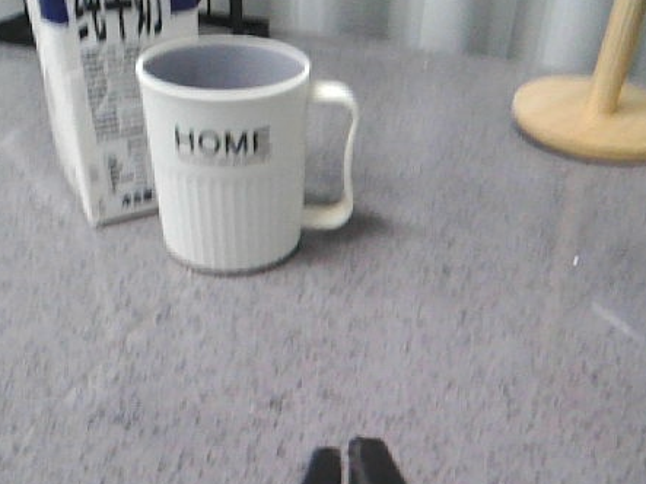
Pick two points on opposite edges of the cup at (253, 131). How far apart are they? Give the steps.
Physical span ≈ 11.2 cm
Edges: (237, 35), (275, 262)
Span in pixels = √((275 - 237)² + (262 - 35)²) = 230 px
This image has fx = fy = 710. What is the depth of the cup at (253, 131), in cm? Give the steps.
Depth = focal length · physical span / span in pixels = 710 · 11.2 / 230 = 34.6 cm
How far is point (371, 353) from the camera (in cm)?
31.8
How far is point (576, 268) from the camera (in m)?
0.38
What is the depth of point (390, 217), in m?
0.42
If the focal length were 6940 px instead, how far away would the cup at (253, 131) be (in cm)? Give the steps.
Depth = focal length · physical span / span in pixels = 6940 · 11.2 / 230 = 337.9 cm
